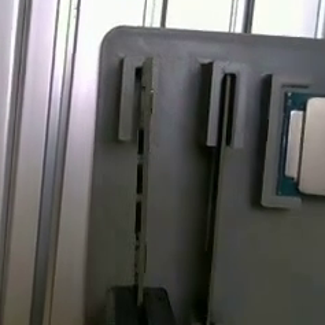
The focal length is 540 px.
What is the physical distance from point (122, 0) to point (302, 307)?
163 millimetres

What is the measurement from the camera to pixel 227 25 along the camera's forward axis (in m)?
0.250

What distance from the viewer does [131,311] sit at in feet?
0.439

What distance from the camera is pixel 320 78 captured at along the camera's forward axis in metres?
0.250

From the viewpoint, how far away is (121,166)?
0.245 meters

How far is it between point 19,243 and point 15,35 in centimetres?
9.6

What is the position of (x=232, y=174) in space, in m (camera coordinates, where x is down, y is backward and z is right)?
(0.005, -0.249, 0.031)

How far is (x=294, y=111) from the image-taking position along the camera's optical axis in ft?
0.779

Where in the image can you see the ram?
(137, 225)

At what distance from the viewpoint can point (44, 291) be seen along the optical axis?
25.1 centimetres

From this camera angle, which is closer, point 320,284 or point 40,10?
point 40,10

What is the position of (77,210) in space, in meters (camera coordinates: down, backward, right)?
(0.022, -0.247, -0.039)

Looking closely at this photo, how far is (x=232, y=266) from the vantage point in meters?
0.253

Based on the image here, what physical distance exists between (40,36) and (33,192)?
72 millimetres

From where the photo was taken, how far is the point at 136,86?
229 millimetres
